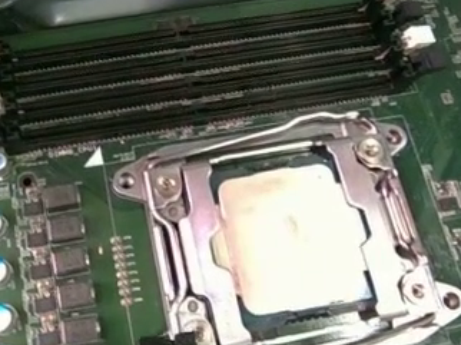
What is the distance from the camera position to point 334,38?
0.212 meters

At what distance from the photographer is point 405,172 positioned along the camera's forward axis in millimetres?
205

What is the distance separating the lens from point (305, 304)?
178mm

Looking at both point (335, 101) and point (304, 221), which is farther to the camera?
point (335, 101)

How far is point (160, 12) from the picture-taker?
0.208m

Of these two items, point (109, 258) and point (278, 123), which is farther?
point (278, 123)

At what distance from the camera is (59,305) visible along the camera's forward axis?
166 millimetres

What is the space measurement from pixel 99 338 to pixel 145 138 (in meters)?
0.066

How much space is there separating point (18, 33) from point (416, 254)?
0.154m

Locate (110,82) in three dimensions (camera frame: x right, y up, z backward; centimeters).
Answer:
(-4.2, 3.2, -19.4)

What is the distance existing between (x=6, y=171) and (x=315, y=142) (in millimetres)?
103

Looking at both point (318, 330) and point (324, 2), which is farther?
point (324, 2)

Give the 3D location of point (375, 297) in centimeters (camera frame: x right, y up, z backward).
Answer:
(4.3, -3.8, -18.4)

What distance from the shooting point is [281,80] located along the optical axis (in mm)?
205

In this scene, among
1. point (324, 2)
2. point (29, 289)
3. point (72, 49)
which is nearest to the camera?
point (29, 289)

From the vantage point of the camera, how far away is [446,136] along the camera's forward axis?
0.212 metres

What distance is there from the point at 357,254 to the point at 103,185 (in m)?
0.083

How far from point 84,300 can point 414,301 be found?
0.100m

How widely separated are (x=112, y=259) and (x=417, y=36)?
126 millimetres

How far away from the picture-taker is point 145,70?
19.6 cm

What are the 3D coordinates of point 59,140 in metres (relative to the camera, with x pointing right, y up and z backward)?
(-0.057, 0.010, -0.182)

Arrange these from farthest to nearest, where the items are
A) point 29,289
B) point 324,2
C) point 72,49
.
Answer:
1. point 324,2
2. point 72,49
3. point 29,289

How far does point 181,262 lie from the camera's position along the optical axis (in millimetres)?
177
